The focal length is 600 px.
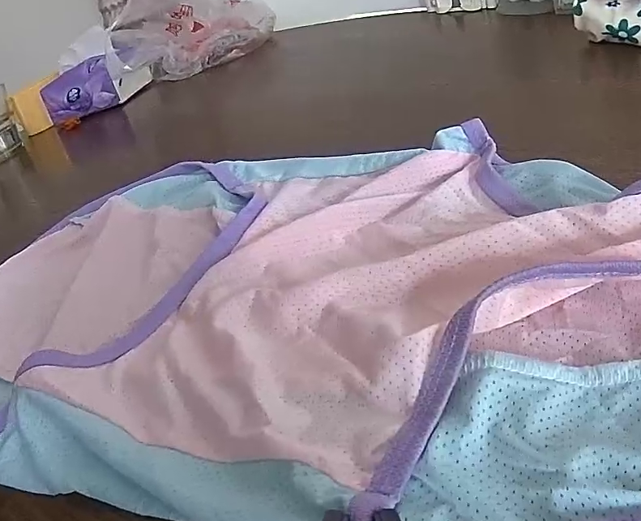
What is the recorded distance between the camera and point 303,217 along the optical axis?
0.317 m

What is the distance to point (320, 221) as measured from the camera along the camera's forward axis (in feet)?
1.004

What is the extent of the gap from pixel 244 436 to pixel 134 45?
786 millimetres

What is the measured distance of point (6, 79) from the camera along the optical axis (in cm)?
156.1

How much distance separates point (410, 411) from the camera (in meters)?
0.192

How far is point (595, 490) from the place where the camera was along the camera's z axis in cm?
14.6

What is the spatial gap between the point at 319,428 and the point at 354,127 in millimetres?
294

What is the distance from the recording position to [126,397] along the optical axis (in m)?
0.239

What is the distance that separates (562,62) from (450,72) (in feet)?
0.324

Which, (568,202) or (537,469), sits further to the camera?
(568,202)

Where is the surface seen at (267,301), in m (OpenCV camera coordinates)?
(-0.023, 0.017, 0.259)

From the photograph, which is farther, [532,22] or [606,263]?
[532,22]

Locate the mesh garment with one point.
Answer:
(364, 334)

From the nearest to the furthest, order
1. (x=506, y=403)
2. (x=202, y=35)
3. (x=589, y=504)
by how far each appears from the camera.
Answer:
(x=589, y=504) < (x=506, y=403) < (x=202, y=35)

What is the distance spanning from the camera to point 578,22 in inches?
19.78

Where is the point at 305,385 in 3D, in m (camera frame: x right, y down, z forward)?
(-0.006, 0.045, 0.216)

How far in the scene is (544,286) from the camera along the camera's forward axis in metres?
0.207

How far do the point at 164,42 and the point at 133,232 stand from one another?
1.875 feet
